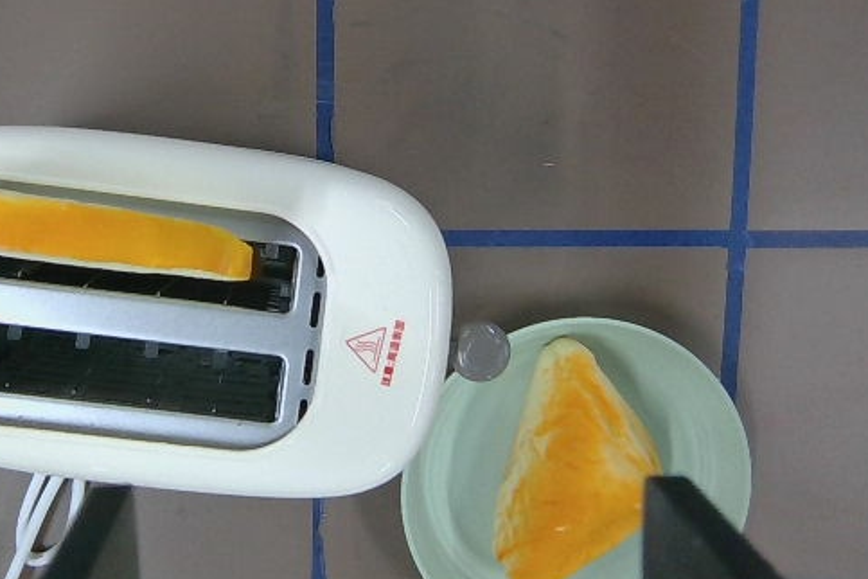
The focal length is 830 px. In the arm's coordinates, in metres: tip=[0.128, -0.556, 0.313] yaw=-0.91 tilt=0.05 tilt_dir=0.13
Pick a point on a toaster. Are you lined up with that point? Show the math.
Toaster: at (288, 380)
Where the gripper would land: (345, 335)
Error right in the picture ≈ -0.022 m
Error up in the picture ≈ -0.017 m
Picture right, in the arm's axes = (cos(yaw), sin(yaw)) = (cos(-0.91), sin(-0.91)) = (0.614, -0.790)
Picture up, in the arm's axes = (-sin(yaw), cos(yaw)) = (0.790, 0.614)
Move = error right × picture right + error up × picture up = -0.022 × (0.614, -0.790) + (-0.017) × (0.790, 0.614) = (-0.027, 0.007) m
New position = tip + move = (0.128, -0.556) + (-0.027, 0.007) = (0.101, -0.549) m
Distance to move = √((-0.027)² + 0.007²) = 0.028 m
Lined up (within 0.02 m)? 0.028 ≥ 0.02, so no
